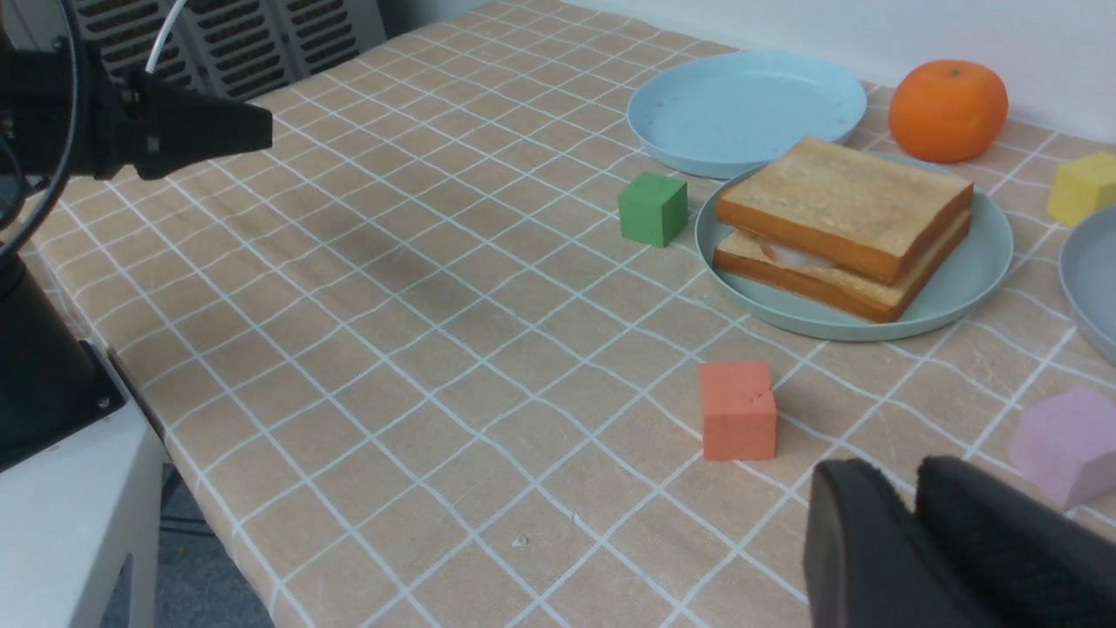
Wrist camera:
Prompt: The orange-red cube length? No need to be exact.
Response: 2 inches

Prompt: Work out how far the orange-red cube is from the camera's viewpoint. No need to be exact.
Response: 15 inches

